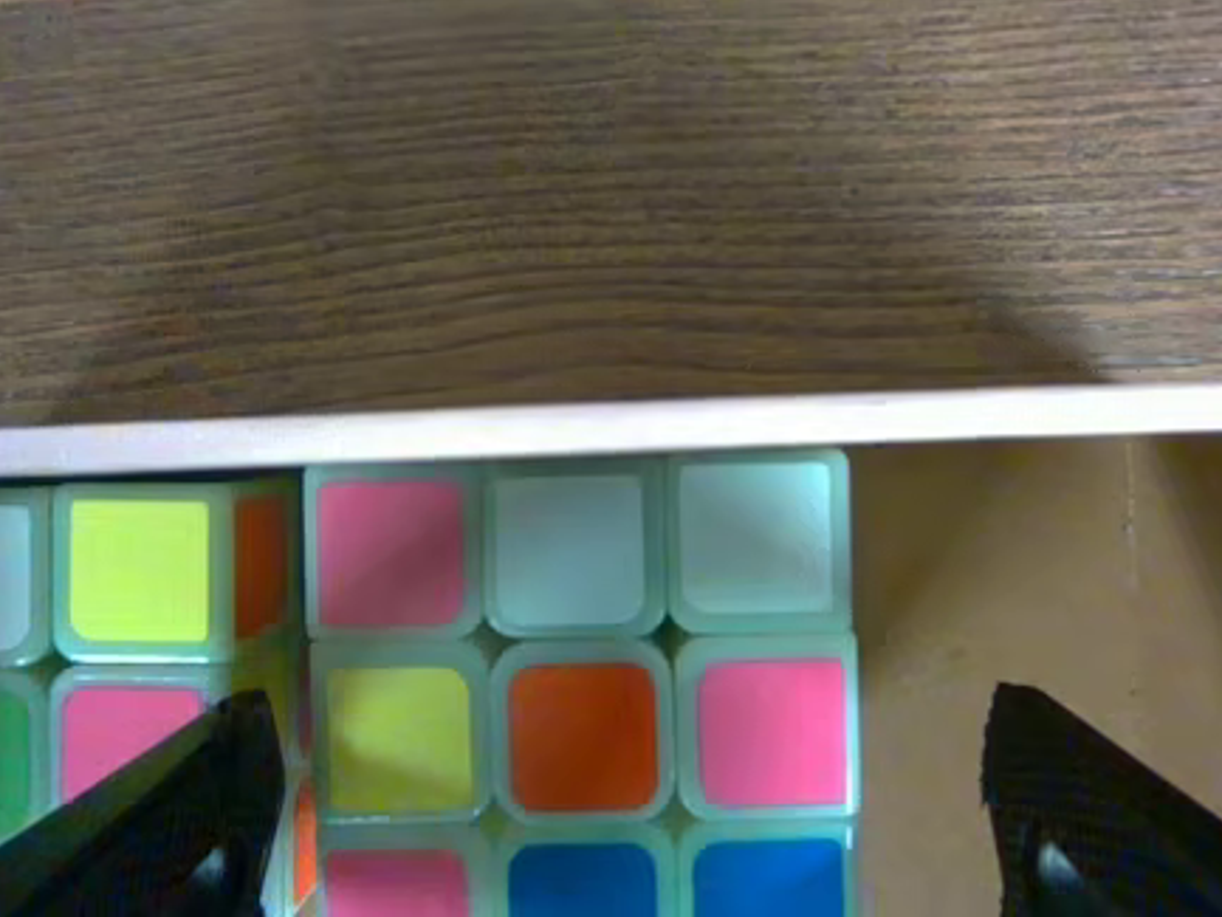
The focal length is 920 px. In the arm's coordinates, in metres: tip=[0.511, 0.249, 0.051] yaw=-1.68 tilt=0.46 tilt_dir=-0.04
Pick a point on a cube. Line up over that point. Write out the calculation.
Cube: at (574, 551)
Where the gripper would land: (605, 741)
Error right in the picture ≈ -0.002 m
Error up in the picture ≈ 0.020 m
Picture right, in the arm's axes = (cos(yaw), sin(yaw)) = (cos(-1.68), sin(-1.68)) = (-0.109, -0.994)
Picture up, in the arm's axes = (-sin(yaw), cos(yaw)) = (0.994, -0.109)
Move = error right · picture right + error up · picture up = -0.002 · (-0.109, -0.994) + 0.020 · (0.994, -0.109) = (0.020, 0.000) m
Target = tip + move = (0.511, 0.249) + (0.020, 0.000) = (0.531, 0.249) m
Distance to move = √(0.020² + 0.000²) = 0.02000 m
Lined up before moving (within 0.02 m)? 0.02000 ≥ 0.02, so no
